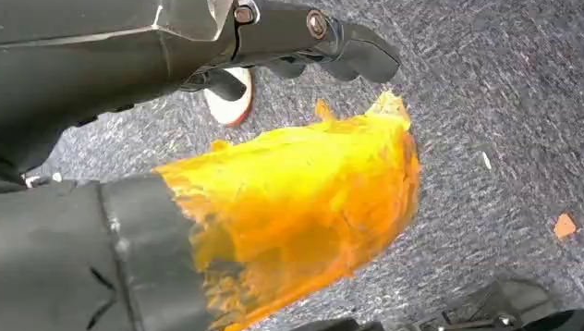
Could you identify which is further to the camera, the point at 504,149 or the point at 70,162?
the point at 70,162

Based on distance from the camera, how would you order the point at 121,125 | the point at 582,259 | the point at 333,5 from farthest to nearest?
the point at 121,125 → the point at 333,5 → the point at 582,259

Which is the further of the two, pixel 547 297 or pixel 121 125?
pixel 121 125

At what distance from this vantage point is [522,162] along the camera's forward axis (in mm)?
570

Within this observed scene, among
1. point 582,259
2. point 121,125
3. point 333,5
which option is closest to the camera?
point 582,259

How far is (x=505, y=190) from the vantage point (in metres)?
0.576

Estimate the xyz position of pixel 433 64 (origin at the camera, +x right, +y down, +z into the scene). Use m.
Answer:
(0.234, -0.167, 0.650)

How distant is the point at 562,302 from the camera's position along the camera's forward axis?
52.5 centimetres

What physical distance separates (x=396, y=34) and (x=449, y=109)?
16.5cm

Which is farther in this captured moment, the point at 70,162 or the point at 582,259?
the point at 70,162

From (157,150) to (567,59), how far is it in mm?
802

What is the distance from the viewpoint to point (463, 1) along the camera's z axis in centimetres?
64.0

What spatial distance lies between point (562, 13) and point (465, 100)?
0.584ft

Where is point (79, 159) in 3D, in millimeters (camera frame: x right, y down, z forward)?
(-559, -16, 1050)

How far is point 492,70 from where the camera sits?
0.606 m

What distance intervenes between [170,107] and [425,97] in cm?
56.7

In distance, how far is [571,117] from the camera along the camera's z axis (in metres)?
0.548

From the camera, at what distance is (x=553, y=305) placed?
1.731 feet

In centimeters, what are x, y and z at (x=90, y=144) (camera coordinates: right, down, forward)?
(-52.6, -5.4, 103.9)

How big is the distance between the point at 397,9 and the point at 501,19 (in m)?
0.169

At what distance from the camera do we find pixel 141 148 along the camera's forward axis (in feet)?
3.103

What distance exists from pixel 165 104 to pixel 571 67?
785mm

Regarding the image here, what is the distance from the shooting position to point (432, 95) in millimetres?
644
